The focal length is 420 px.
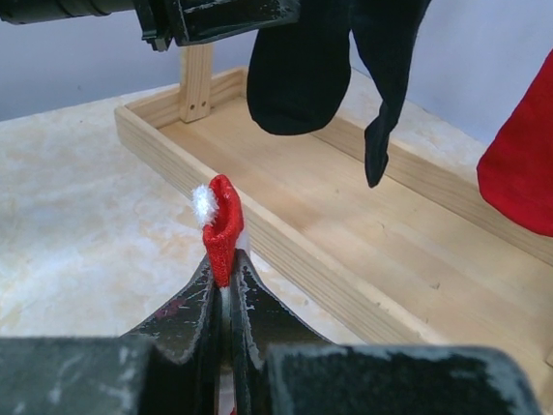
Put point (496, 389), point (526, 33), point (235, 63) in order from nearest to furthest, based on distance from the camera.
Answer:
1. point (496, 389)
2. point (526, 33)
3. point (235, 63)

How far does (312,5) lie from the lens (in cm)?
30.2

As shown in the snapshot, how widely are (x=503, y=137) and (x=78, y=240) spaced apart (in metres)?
0.403

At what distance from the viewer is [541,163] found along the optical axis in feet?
0.947

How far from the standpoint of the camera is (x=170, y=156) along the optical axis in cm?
48.8

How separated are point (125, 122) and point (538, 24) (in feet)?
1.859

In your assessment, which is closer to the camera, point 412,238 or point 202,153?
point 412,238

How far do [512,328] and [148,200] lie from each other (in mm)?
401

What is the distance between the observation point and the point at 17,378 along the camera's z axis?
3.0cm

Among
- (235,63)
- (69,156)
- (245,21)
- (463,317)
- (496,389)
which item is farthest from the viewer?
(235,63)

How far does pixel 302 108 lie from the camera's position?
1.172 ft

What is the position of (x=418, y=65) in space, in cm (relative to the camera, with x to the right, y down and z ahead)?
(24.6, -24.9, 74.8)

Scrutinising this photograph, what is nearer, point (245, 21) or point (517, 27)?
point (245, 21)

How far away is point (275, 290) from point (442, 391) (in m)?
0.388

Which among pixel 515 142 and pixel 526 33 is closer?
pixel 515 142

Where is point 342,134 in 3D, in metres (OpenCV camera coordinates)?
(0.090, -0.100, 0.585)

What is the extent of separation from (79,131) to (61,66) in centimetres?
15.2

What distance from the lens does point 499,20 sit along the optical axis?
61.8cm

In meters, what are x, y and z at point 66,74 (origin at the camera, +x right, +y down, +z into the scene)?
(-0.354, -0.223, 0.669)

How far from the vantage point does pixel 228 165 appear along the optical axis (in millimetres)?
550

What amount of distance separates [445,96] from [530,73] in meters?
0.135

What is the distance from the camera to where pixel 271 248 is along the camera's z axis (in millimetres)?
422

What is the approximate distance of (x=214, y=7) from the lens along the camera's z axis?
27.5cm
